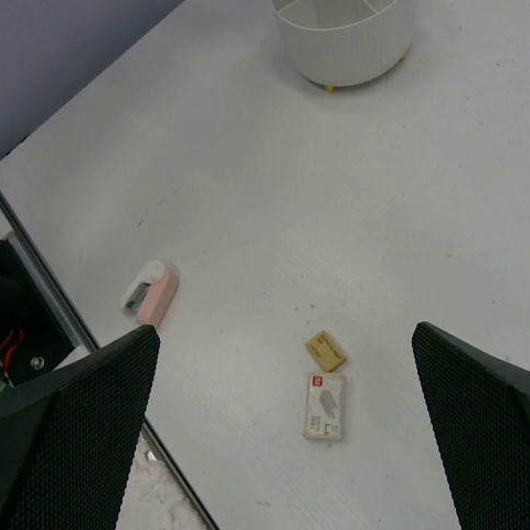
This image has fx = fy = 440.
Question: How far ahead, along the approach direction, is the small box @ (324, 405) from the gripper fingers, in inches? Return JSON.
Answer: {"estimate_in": 2.5}

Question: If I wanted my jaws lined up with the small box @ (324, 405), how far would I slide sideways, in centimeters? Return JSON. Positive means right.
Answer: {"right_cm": 3.0}

